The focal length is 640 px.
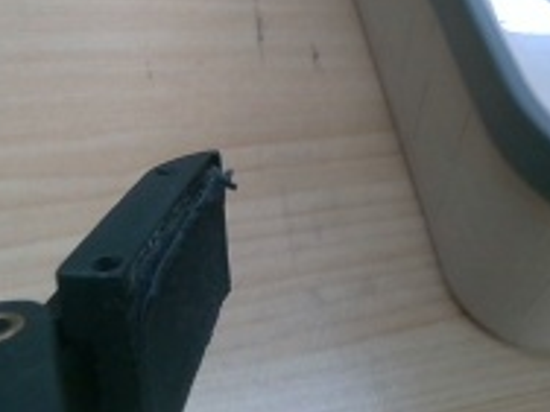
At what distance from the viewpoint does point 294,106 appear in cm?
23.8

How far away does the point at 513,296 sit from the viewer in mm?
164

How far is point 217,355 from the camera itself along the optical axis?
185 mm

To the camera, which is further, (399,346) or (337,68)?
(337,68)

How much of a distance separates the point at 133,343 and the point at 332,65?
19.5 cm

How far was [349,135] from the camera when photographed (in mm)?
231

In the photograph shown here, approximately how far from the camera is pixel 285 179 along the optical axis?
219 mm

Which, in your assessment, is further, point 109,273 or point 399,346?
point 399,346

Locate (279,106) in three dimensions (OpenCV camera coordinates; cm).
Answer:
(0.2, -3.7, 23.8)

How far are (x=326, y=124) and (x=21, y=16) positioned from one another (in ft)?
0.422

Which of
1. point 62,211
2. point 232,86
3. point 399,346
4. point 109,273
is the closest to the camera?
point 109,273

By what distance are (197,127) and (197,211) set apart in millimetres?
145

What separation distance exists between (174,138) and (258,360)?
0.085 meters

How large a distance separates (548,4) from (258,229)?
0.587ft

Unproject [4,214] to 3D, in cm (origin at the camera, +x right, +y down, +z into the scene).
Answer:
(-8.2, 0.2, 20.8)

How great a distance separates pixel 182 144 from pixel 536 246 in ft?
0.423

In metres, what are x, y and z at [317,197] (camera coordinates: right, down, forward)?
(0.015, -0.003, 0.215)

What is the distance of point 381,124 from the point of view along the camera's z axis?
9.24 inches

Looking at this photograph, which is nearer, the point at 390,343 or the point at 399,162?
the point at 390,343

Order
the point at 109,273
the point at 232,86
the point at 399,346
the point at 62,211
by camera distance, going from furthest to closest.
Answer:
the point at 232,86, the point at 62,211, the point at 399,346, the point at 109,273

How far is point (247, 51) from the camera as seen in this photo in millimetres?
253

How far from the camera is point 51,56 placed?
0.247m

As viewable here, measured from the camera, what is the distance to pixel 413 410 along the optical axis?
176mm
